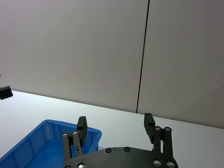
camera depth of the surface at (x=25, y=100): 64.6 cm
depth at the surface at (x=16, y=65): 67.5 cm
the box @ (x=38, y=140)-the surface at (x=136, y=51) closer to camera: the box @ (x=38, y=140)
